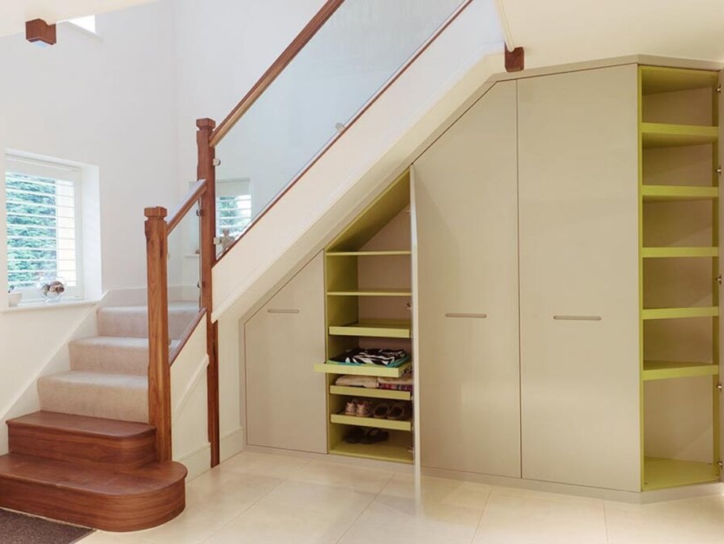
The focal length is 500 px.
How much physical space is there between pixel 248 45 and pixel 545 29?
3148 millimetres

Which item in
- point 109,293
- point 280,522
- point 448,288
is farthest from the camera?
point 109,293

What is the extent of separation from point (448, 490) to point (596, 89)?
235 cm

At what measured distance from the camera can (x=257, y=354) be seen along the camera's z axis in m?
3.49

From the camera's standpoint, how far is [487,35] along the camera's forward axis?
8.62 ft

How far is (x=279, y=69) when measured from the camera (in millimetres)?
3048

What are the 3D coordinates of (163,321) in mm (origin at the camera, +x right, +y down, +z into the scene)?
(-1107, 278, 2800)

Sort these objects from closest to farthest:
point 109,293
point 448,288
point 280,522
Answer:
point 280,522 < point 448,288 < point 109,293

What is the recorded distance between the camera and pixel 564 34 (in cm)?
234

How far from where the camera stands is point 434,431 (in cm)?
302

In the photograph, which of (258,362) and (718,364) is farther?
(258,362)

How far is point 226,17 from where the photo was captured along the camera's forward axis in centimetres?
467

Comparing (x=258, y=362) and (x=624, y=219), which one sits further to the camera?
(x=258, y=362)

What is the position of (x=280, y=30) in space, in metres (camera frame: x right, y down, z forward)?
(-0.73, -2.16, 4.49)

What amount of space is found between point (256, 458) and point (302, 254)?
1.41m

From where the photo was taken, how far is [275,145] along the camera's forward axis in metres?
3.18

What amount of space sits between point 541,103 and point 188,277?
2329 millimetres

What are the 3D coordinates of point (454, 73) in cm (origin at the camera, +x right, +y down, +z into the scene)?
(49, -105, 267)

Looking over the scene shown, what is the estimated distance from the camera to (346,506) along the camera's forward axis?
8.76 ft

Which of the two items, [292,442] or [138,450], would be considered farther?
[292,442]

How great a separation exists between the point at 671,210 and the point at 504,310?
1.21 metres

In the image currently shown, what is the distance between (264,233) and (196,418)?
48.2 inches

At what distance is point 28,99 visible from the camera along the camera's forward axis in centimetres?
321
